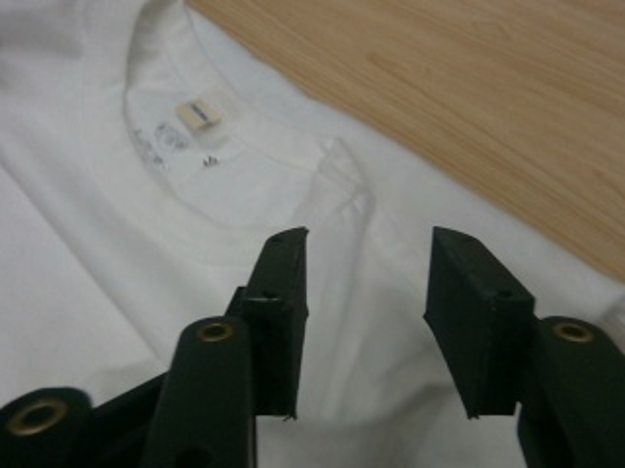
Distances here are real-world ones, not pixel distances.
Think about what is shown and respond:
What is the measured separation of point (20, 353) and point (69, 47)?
0.134 meters

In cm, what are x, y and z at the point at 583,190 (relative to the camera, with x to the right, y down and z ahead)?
(11.3, -1.8, 17.1)

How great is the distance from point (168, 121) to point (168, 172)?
0.086 ft

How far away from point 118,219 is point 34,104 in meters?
0.075

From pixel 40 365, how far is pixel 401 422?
0.382ft

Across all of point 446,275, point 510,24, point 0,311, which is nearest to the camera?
point 446,275

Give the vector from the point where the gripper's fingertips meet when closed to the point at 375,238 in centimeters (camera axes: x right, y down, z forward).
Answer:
(0.9, -0.5, 4.1)

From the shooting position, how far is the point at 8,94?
18.9cm

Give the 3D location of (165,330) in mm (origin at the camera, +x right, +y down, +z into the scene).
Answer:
(-44, 29, 128)

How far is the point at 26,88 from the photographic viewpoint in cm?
18.9

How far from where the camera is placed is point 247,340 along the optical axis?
68mm

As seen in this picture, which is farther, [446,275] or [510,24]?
[510,24]

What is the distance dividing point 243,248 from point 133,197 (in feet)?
0.171

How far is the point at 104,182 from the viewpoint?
0.553ft

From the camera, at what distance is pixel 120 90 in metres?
0.188

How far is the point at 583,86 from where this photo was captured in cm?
19.7

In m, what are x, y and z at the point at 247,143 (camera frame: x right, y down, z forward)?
(-0.027, -0.038, 0.177)

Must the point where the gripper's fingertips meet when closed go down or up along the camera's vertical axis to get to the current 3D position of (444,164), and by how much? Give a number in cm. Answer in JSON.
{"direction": "up", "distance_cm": 3.6}

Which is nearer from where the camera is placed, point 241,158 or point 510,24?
point 241,158

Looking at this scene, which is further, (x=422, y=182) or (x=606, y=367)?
(x=422, y=182)

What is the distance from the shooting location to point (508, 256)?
0.452ft

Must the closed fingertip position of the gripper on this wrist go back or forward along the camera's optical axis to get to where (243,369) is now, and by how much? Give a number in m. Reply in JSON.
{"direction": "back", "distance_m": 0.050}

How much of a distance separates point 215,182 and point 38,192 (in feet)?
0.225

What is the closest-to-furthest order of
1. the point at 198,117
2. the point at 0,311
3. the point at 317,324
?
the point at 317,324 → the point at 0,311 → the point at 198,117

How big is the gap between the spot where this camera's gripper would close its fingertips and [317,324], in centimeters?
3.1

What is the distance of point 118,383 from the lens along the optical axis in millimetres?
119

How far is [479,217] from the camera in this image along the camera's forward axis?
15.2 cm
